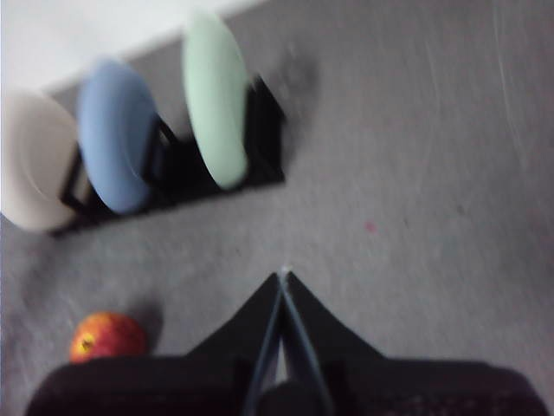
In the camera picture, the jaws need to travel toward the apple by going down.
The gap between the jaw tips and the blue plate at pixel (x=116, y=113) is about 37 cm.
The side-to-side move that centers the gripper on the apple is 19 cm to the left.
